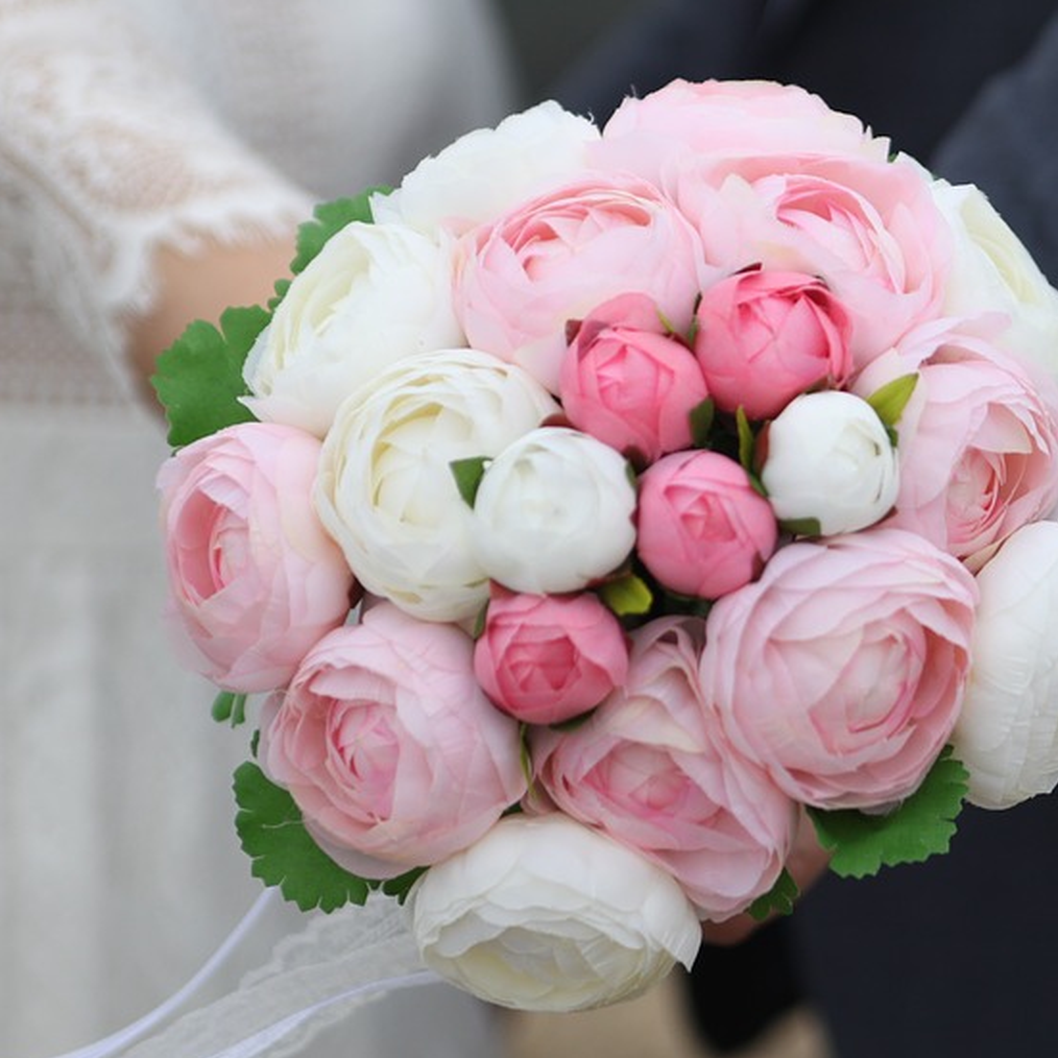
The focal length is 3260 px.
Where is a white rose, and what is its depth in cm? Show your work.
Pixel: (552, 918)
Endpoints: (411, 907), (701, 928)
Size in the image = sqrt((701 - 411)^2 + (928 - 907)^2) = 291 px
Physical size ≈ 6.0 cm
Distance from the camera = focal length * physical size / size in the image = 3260 * 6.0 / 291 = 67.2 cm
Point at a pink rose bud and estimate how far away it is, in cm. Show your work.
Pixel: (728, 127)
Endpoints: (607, 129), (888, 141)
Size in the image = sqrt((888 - 607)^2 + (141 - 129)^2) = 281 px
Physical size ≈ 6.2 cm
Distance from the camera = focal length * physical size / size in the image = 3260 * 6.2 / 281 = 71.9 cm
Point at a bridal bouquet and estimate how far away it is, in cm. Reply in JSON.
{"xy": [651, 534], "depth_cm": 66.0}
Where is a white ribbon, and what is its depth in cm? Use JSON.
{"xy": [185, 1049], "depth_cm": 72.9}
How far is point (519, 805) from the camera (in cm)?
68.8
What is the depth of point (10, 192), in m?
0.880
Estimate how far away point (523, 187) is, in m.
0.713
